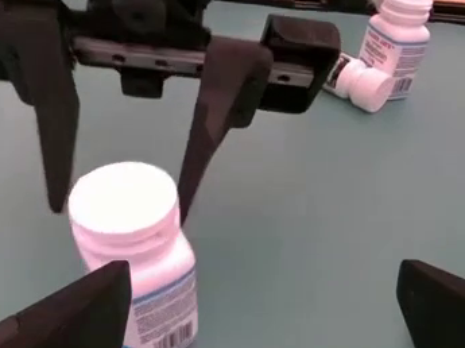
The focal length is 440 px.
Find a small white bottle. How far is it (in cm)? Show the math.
Pixel: (395, 43)
Edges: (365, 32), (424, 52)
Size in pixels = sqrt((424 - 365)^2 + (52 - 32)^2) = 62 px
True size: about 5.2 cm
Depth = focal length * true size / size in pixels = 440 * 5.2 / 62 = 36.9 cm
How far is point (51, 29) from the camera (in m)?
0.177
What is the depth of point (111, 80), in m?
0.385
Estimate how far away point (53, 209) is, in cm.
17.2
